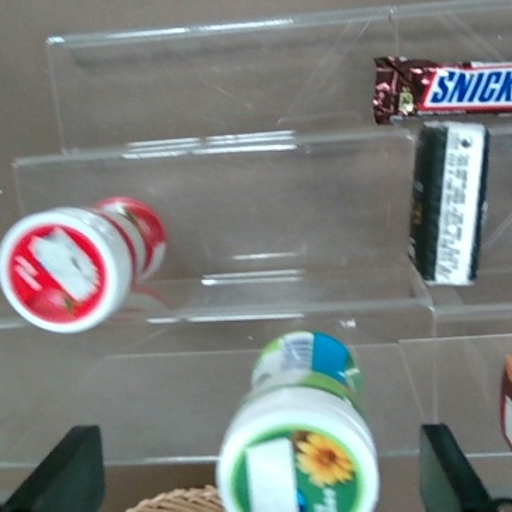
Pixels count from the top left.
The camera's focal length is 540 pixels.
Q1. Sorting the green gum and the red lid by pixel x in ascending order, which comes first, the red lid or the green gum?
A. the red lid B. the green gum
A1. A

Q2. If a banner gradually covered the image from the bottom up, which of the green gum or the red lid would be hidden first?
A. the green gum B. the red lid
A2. A

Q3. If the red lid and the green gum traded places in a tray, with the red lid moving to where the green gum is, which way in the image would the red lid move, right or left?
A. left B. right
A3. B

